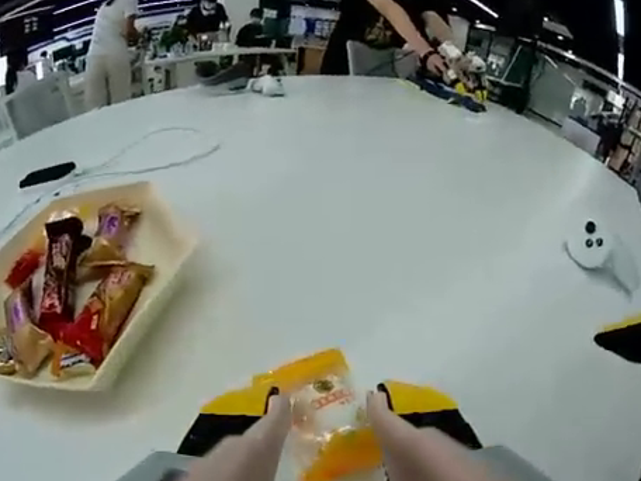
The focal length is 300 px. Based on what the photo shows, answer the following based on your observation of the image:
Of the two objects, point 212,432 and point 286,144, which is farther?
point 286,144

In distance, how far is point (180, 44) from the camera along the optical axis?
2.144 metres

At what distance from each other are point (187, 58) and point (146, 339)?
8.800ft

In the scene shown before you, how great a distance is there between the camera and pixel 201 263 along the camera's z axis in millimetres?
209

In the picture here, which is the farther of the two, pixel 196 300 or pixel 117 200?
pixel 117 200

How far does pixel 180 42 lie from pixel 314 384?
10.191 ft

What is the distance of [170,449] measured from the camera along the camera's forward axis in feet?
0.348

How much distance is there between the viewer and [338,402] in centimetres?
12.6

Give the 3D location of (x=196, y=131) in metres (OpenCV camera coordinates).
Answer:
(-0.202, -0.178, 0.432)

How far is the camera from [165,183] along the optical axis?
297 mm

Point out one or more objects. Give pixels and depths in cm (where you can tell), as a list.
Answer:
- white controller [593, 245]
- orange-wrapped snack [328, 432]: 11.5 cm
- pale hexagonal tray [165, 273]
- large white table [425, 252]: 24.2 cm

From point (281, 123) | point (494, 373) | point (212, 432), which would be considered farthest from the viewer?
point (281, 123)

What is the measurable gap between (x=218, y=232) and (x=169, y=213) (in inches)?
1.82

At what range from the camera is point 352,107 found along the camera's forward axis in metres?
0.605

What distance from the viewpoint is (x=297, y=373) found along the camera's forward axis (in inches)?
5.44

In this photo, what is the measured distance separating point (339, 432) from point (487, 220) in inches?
10.84

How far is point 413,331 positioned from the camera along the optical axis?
0.585 ft

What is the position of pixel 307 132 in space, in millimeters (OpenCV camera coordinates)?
(-21, -168, 445)
